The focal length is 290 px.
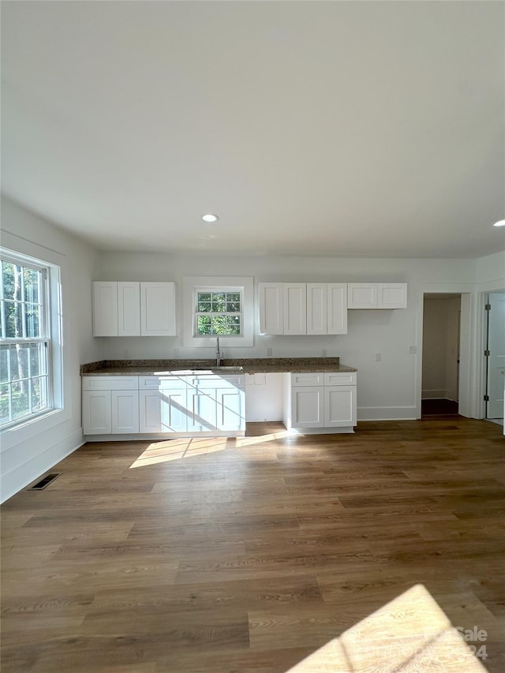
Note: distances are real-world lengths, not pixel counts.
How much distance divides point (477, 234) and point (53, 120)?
167 inches

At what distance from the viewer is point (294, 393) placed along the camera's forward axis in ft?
13.2

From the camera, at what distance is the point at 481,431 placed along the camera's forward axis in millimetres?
4176

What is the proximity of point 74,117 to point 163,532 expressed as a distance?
263 centimetres

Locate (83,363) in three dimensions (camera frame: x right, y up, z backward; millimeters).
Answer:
(-2221, -352, -3816)

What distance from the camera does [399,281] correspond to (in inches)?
184

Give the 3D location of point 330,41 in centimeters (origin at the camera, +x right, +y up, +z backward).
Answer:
(31, 116, -114)

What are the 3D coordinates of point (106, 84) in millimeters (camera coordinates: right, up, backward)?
(-664, 1152, -1327)

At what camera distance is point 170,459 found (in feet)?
10.8

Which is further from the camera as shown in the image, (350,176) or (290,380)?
(290,380)

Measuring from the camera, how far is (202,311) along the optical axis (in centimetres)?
455

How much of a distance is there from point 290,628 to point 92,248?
4.47m

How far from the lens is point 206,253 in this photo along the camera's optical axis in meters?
4.33

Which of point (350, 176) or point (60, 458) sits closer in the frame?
point (350, 176)

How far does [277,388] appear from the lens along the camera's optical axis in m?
4.57

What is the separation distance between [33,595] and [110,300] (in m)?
3.24

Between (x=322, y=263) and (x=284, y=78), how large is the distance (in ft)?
11.3

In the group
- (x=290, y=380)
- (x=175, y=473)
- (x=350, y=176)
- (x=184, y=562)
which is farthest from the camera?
(x=290, y=380)

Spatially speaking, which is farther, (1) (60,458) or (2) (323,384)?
(2) (323,384)

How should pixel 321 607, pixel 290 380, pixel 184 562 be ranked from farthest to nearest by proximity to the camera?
pixel 290 380, pixel 184 562, pixel 321 607

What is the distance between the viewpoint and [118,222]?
3084mm

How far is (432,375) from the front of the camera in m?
6.29

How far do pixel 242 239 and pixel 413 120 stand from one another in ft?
7.58
